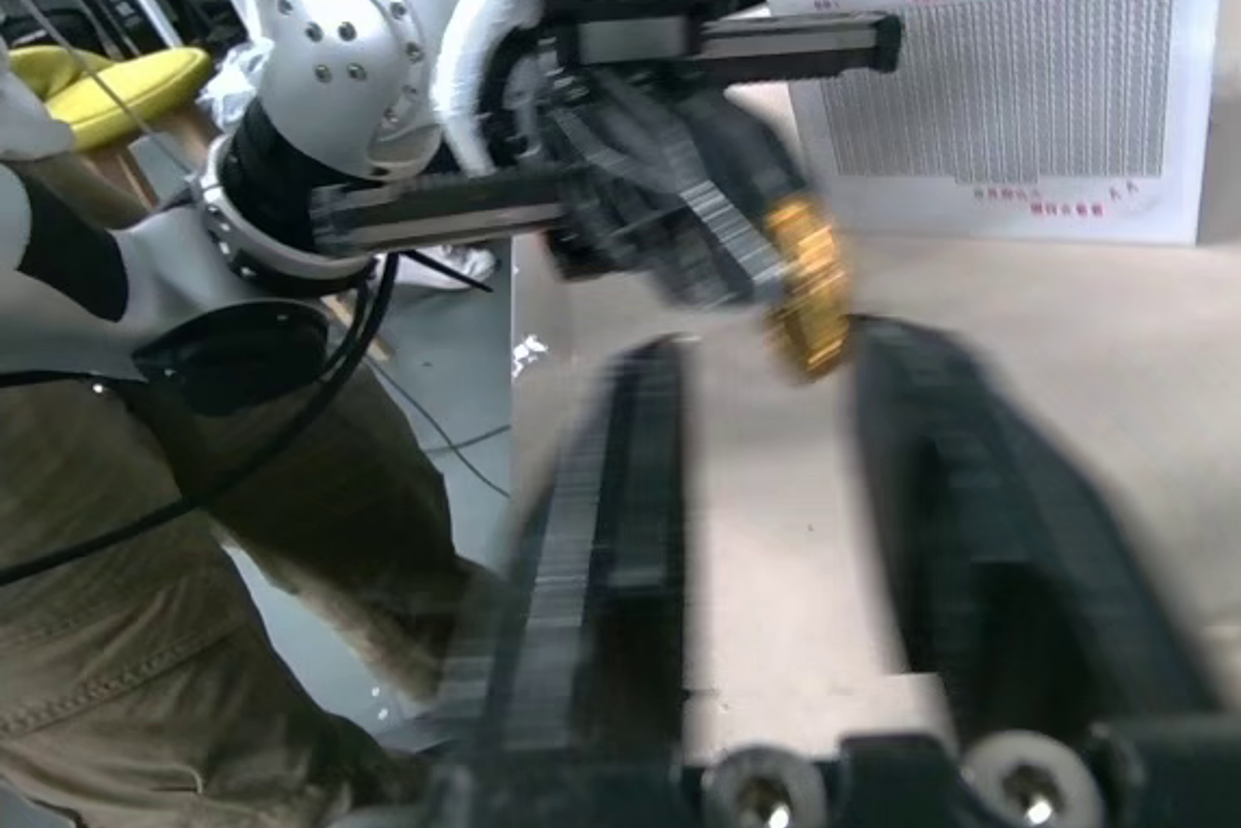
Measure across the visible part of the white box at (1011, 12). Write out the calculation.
True size ≈ 16.6 cm
Opposite edges: (772, 5), (1216, 19)
Size in the image = √((1216 − 772)² + (19 − 5)²) = 444 px
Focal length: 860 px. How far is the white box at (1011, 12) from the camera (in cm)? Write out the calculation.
Distance = focal length × true size / size in the image = 860 × 16.6 / 444 = 32.2 cm
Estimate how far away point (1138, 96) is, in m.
0.30
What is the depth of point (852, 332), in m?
0.09
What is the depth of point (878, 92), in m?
0.36
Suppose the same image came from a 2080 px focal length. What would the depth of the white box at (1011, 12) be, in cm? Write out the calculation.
Distance = focal length × true size / size in the image = 2080 × 16.6 / 444 = 77.8 cm
